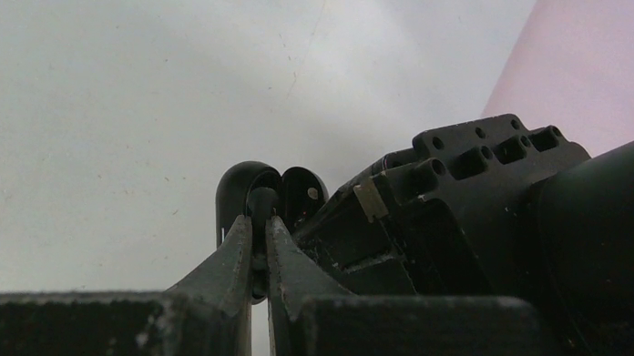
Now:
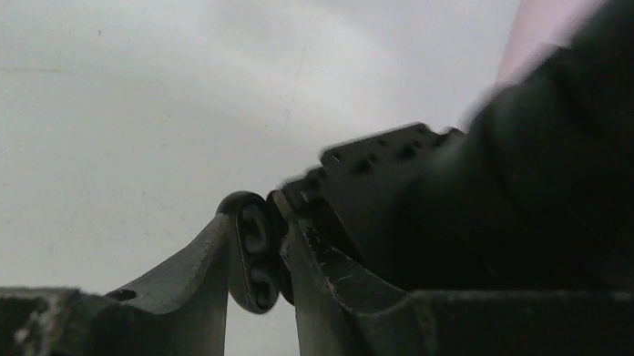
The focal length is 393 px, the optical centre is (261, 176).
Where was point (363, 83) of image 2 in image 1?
[375, 56]
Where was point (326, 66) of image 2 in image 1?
[342, 32]
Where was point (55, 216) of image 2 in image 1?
[20, 159]
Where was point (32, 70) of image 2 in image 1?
out of view
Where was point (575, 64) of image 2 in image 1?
moved
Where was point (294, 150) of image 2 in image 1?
[295, 119]
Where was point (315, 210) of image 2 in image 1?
moved
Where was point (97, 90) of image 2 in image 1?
[85, 16]
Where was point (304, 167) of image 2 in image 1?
[303, 139]
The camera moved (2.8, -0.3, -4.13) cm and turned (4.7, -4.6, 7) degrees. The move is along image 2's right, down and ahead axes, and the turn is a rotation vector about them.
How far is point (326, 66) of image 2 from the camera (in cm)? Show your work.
Same point in image 1: (342, 32)
Lens distortion: small
With the camera's turn undone = (342, 32) rotated by (-4.7, 4.6, -7) degrees = (357, 55)
Parallax in x = 357 - 326 = 31 px
Pixels from centre = 357 - 261 = 96 px
Depth = (focal length * move right - pixels from centre * move ahead) / parallax = (393 * 2.8 - 96 * (-4.13)) / 31 = (1100.4 - (-396.48)) / 31 = 1496.88 / 31 = 48.3 cm
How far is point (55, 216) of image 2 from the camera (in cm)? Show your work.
Same point in image 1: (20, 159)
Lens distortion: small
With the camera's turn undone = (20, 159) rotated by (-4.7, 4.6, -7) degrees = (62, 218)
Parallax in x = 62 - 55 = 7 px, too small to triangulate
Depth ≈ 36.2 cm
